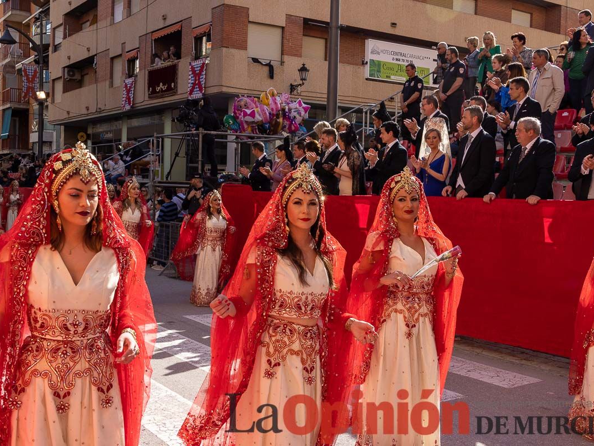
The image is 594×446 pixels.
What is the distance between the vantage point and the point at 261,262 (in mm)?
4145

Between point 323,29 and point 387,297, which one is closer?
point 387,297

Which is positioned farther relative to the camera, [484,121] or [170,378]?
[484,121]

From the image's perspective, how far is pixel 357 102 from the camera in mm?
24641

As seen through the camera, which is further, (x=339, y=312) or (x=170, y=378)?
(x=170, y=378)

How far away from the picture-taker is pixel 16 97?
141 ft

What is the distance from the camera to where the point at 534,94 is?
34.8ft

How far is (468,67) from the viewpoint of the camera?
13.7m

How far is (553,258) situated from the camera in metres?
7.16

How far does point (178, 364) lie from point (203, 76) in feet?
54.0

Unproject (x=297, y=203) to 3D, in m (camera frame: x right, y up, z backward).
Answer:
(0.00, 0.12, -4.19)

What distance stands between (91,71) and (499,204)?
93.0 ft

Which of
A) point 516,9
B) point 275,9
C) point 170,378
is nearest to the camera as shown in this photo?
point 170,378

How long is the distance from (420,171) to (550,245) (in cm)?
238

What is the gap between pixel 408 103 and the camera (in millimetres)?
12863

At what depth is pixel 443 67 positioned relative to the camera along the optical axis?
14602 mm

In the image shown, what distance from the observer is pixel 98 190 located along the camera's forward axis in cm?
346

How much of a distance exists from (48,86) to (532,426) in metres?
36.9

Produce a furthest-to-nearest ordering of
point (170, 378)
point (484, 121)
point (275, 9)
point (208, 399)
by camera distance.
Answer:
point (275, 9) > point (484, 121) > point (170, 378) > point (208, 399)

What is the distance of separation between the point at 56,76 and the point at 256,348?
34332 mm

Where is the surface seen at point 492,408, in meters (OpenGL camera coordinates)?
(1.61, -1.52, -5.76)

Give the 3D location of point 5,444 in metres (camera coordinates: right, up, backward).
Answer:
(-1.36, -1.04, -3.23)

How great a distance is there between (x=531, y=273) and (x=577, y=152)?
1.51 metres
